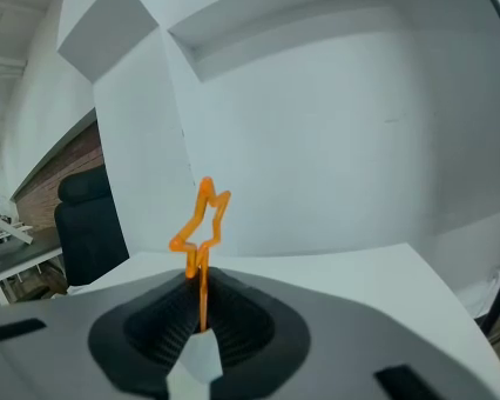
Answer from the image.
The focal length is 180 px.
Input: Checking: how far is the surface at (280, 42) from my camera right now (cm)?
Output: 46.0 centimetres
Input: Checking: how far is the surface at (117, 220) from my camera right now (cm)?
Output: 66.7 centimetres
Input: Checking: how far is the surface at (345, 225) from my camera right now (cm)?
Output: 57.7 centimetres
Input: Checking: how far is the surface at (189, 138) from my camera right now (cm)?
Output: 43.9 centimetres
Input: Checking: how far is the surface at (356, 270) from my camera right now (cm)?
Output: 34.7 centimetres
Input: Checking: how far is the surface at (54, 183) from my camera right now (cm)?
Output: 99.0 centimetres
